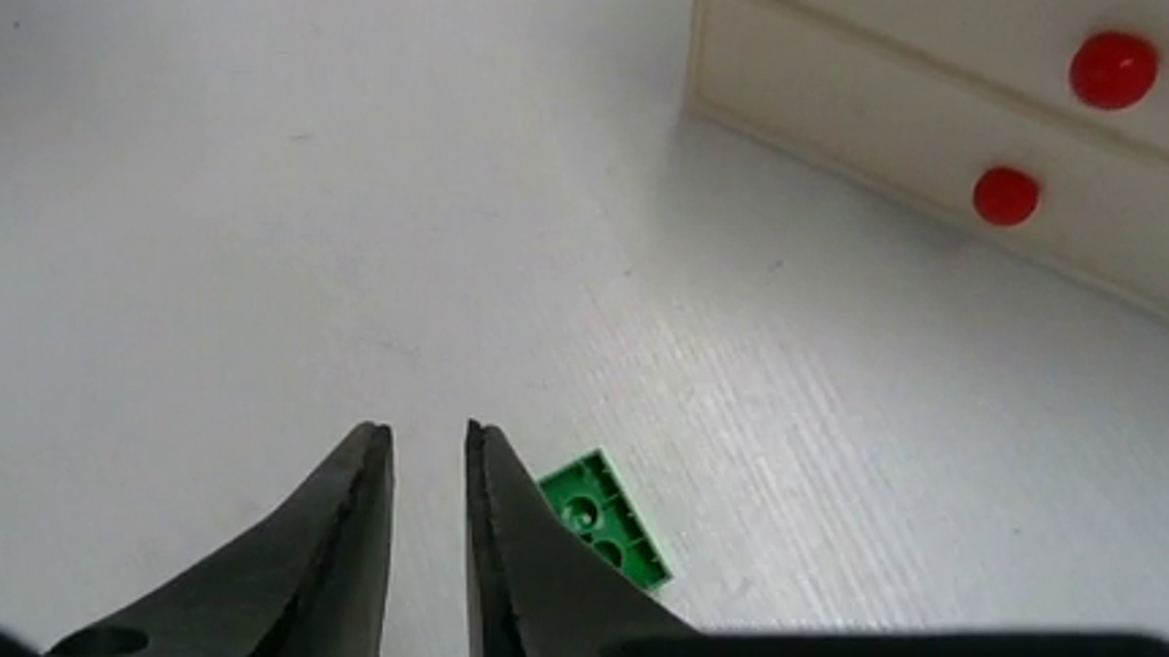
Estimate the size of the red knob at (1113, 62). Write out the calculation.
Real size ≈ 1.9 cm
Edge pixels: (1113, 31), (1113, 109)
Size in pixels = 109 - 31 = 78 px
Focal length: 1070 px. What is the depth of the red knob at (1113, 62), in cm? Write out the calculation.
Depth = focal length · real size / size in pixels = 1070 · 1.9 / 78 = 26.1 cm
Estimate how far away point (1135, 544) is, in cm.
34.0
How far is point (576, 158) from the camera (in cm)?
40.4
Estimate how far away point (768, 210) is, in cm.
38.8
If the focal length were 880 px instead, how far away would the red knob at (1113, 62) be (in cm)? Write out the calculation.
Depth = focal length · real size / size in pixels = 880 · 1.9 / 78 = 21.4 cm
